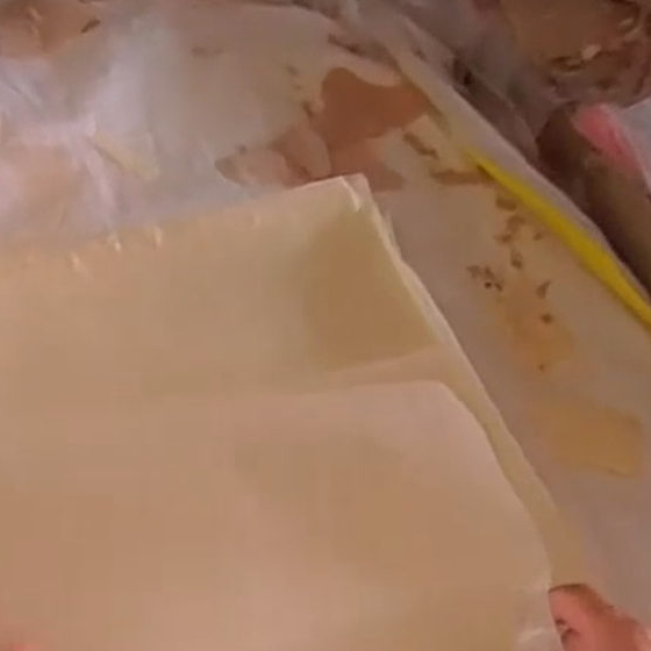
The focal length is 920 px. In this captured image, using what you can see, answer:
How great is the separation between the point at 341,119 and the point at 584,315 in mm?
263

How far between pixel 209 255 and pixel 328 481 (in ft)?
0.722

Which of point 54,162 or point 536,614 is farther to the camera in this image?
point 54,162

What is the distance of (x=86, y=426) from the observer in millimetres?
521

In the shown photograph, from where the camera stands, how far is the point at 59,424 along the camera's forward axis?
520mm

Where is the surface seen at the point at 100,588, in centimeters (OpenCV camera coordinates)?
(-11.0, 12.9, 43.6)

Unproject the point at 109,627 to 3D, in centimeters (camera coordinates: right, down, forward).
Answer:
(-10.1, 14.1, 41.6)

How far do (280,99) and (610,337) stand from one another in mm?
348

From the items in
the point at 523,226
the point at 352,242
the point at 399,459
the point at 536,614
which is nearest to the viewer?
the point at 536,614

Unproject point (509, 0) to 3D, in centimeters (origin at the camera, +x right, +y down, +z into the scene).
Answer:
(16.2, -28.8, 86.1)

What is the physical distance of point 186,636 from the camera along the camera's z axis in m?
0.417

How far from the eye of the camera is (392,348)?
556mm

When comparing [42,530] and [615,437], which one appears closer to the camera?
[42,530]

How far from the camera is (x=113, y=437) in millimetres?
514

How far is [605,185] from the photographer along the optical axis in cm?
67.5

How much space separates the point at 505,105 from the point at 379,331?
0.331m

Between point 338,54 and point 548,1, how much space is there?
0.611 feet

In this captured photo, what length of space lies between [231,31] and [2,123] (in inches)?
9.26

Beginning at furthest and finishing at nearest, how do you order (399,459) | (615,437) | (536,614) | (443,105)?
(443,105) → (615,437) → (399,459) → (536,614)

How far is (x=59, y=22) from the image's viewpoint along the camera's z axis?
808 millimetres

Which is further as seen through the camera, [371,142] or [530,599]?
[371,142]

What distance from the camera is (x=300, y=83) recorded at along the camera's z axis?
81.4 cm

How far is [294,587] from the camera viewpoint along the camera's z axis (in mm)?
445
